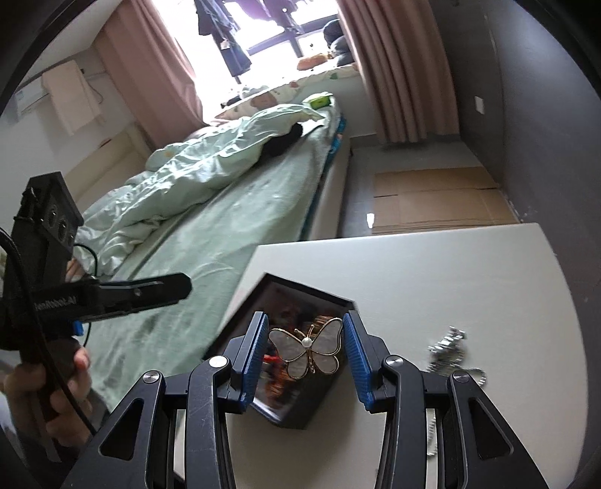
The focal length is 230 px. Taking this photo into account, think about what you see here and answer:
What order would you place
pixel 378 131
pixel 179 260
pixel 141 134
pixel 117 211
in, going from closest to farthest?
1. pixel 179 260
2. pixel 117 211
3. pixel 378 131
4. pixel 141 134

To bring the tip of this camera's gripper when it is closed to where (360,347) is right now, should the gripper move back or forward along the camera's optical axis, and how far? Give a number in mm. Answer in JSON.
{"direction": "back", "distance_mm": 44}

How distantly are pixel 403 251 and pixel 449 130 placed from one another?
1.493 meters

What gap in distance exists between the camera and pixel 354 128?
144.3cm

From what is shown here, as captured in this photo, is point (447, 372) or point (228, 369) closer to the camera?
point (228, 369)

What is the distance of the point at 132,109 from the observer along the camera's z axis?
1.443 meters

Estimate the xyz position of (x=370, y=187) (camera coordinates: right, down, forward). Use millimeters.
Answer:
(358, -383, 1167)

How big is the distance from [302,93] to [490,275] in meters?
1.637

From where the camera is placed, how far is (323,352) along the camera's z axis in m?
0.114

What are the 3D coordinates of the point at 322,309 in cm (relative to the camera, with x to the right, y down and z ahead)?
(1.7, 4.7, 21.2)

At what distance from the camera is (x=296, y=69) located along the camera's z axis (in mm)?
1638

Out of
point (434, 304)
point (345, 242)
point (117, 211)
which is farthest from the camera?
point (117, 211)

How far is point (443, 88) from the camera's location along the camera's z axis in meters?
0.935

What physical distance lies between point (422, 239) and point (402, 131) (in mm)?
1350

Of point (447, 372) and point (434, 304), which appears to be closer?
point (447, 372)

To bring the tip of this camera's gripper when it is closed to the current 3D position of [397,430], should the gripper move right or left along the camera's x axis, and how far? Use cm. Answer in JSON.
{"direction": "right", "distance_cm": 2.3}

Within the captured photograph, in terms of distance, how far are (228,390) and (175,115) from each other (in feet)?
7.246

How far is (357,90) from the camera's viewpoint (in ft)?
3.970

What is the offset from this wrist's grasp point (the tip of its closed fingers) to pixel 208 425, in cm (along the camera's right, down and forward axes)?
(-2.7, 0.9, -8.2)

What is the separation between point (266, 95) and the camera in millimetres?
1383

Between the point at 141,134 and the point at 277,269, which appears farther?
the point at 141,134

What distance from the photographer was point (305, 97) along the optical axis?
1335 millimetres

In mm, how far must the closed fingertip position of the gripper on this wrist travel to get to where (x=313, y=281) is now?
155

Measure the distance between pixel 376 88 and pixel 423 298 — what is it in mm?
1427

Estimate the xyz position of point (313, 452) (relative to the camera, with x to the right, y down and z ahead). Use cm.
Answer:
(0.9, 16.5, 14.7)

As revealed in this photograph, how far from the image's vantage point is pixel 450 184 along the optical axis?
0.945 metres

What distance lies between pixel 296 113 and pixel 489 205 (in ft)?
2.914
